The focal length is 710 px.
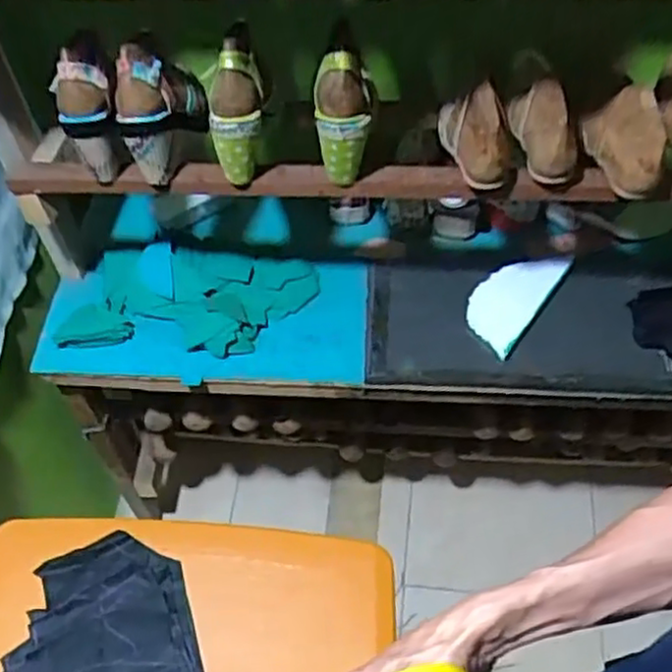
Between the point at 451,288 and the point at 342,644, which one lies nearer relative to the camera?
the point at 342,644

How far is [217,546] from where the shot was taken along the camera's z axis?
30.21 inches

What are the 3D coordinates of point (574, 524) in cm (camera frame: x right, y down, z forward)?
(53.8, 43.5, 157.5)

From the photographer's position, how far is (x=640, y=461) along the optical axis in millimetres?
1431

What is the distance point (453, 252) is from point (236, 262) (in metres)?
0.362

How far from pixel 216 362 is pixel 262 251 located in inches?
10.91

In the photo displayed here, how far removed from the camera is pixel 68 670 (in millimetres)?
672

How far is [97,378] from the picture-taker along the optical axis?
3.613ft

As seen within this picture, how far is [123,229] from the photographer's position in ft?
4.086

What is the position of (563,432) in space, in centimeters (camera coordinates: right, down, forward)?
(39.5, 17.8, 123.9)

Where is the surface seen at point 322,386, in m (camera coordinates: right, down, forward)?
(-0.021, 0.086, 1.084)

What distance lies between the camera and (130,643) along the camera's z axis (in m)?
0.688

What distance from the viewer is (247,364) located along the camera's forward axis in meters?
1.089

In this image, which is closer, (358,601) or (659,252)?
(358,601)

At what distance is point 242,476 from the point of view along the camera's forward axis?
1671 mm

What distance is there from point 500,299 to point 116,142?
23.73 inches

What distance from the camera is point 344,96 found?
85.9 centimetres

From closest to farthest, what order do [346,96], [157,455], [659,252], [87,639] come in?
1. [87,639]
2. [346,96]
3. [659,252]
4. [157,455]

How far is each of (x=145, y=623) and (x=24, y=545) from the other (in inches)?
7.37

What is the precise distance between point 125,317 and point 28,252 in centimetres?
20.4

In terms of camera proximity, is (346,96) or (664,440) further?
(664,440)

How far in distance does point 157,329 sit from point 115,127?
0.334m

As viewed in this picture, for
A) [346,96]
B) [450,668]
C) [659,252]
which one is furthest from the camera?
[659,252]
